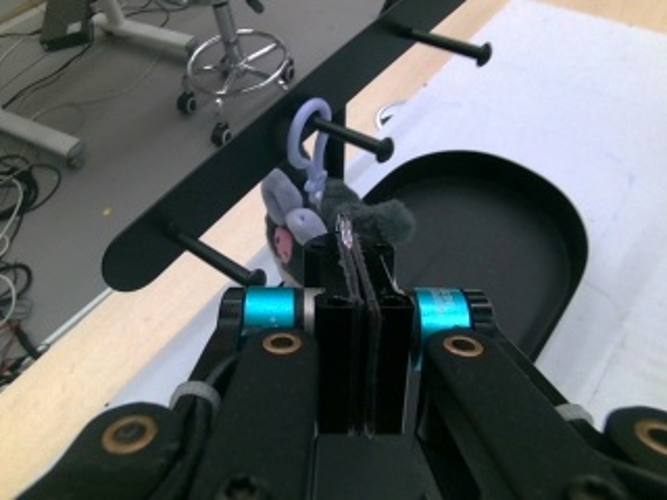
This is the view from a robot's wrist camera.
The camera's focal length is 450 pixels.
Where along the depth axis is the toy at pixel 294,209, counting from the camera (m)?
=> about 0.201 meters
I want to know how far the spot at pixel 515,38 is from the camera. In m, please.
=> about 0.496 meters
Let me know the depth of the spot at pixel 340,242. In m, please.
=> about 0.109 meters
